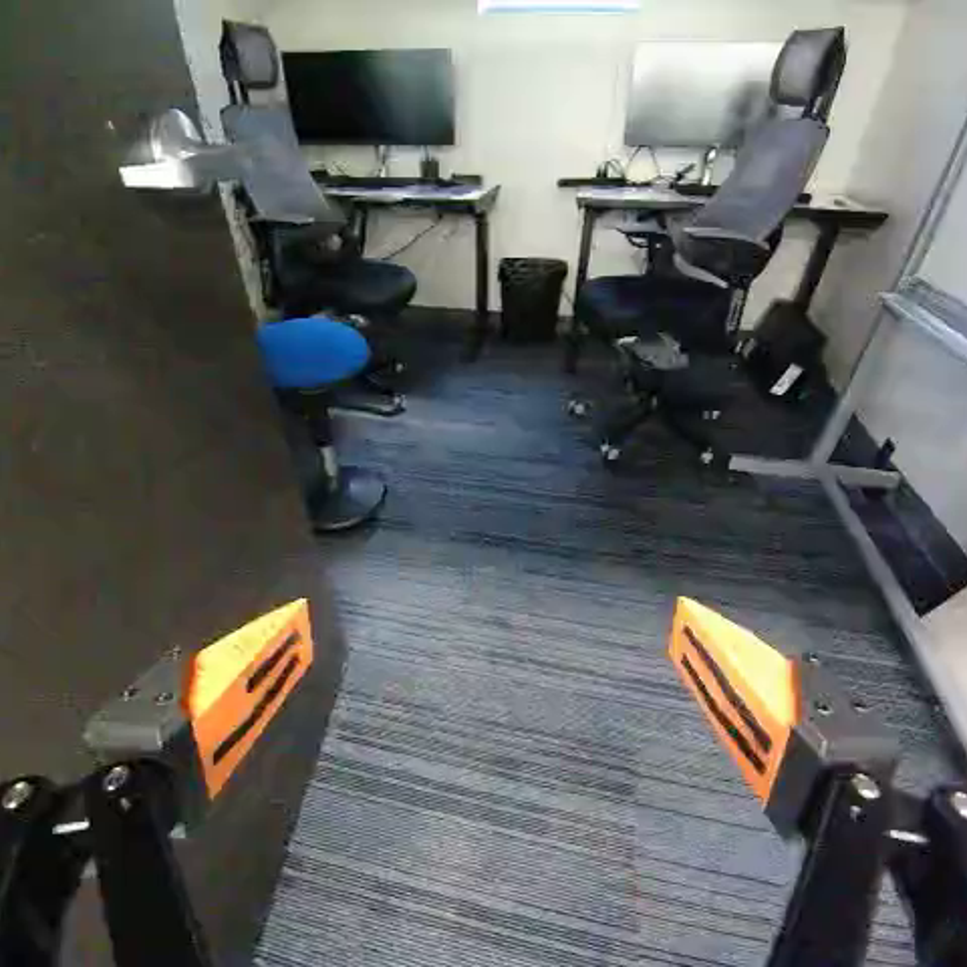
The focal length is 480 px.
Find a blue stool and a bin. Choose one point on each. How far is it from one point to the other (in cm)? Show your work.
Blue stool: pixel (315, 355), depth ≈ 116.5 cm
Bin: pixel (528, 301), depth ≈ 260.0 cm
Difference in the image plane ≈ 99.0 cm
Depth difference = 260.0 - 116.5 = 143.5 cm
Distance = √(difference in the image plane² + depth difference²) = √(99.0² + 143.5²) = 174.3 cm
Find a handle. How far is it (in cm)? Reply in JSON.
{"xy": [172, 162], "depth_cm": 43.6}
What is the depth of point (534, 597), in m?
1.302
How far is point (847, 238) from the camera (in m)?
2.148
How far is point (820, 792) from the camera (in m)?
0.105
